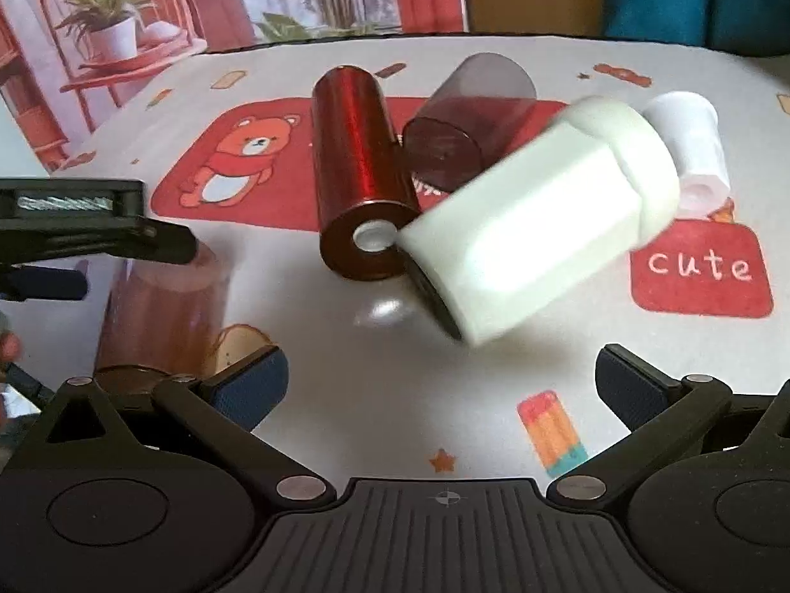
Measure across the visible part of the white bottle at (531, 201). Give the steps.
Actual size ≈ 6.9 cm
Endpoints: (504, 158), (581, 280)
Size in pixels = √((581 − 504)² + (280 − 158)²) = 144 px
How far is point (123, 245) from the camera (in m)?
0.147
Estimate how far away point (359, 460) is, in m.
0.203
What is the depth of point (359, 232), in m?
0.252
